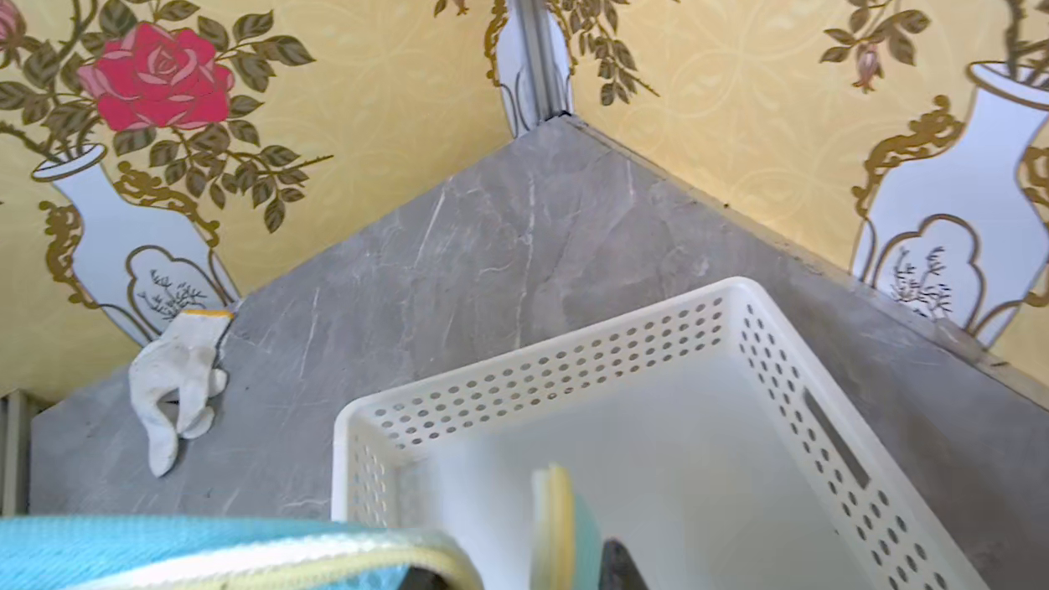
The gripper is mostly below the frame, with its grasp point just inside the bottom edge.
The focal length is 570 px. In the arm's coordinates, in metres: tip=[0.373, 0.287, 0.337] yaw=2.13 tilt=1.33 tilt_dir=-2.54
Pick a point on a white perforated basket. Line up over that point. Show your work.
White perforated basket: pixel (560, 354)
Where the gripper would land: (518, 578)
Error right in the image ≈ -0.004 m
Error up in the image ≈ 0.258 m
Image right, in the arm's axes = (cos(yaw), sin(yaw)) = (cos(2.13), sin(2.13)) = (-0.531, 0.848)
Image up, in the arm's axes = (-sin(yaw), cos(yaw)) = (-0.848, -0.531)
Move = error right * image right + error up * image up = -0.004 * (-0.531, 0.848) + 0.258 * (-0.848, -0.531) = (-0.217, -0.140) m
New position = tip + move = (0.373, 0.287) + (-0.217, -0.140) = (0.156, 0.147) m
Length of the move = sqrt((-0.217)^2 + (-0.140)^2) = 0.258 m
Lined up before the move (within 0.02 m)? 0.258 >= 0.02, so no
